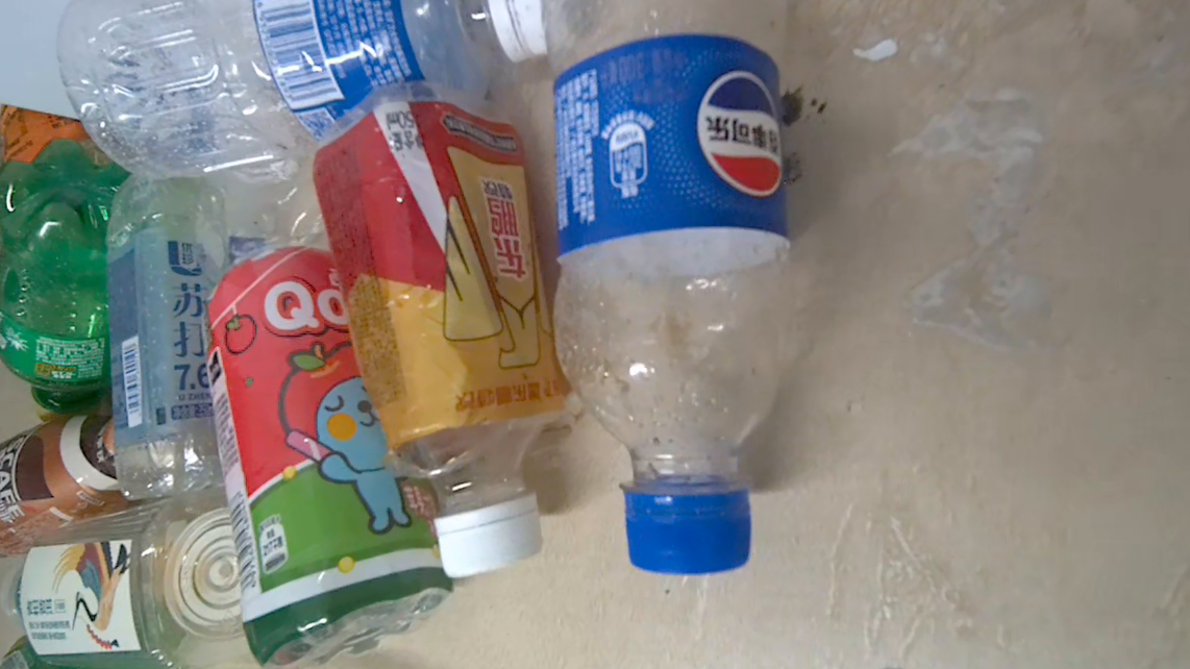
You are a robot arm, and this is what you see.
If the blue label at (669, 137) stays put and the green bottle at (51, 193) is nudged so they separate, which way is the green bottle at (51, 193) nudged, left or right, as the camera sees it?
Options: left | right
left
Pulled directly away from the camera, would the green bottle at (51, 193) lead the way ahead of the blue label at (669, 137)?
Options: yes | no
yes
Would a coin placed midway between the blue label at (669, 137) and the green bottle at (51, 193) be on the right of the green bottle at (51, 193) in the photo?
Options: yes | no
yes
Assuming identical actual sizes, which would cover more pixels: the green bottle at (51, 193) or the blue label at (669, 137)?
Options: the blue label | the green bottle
the blue label
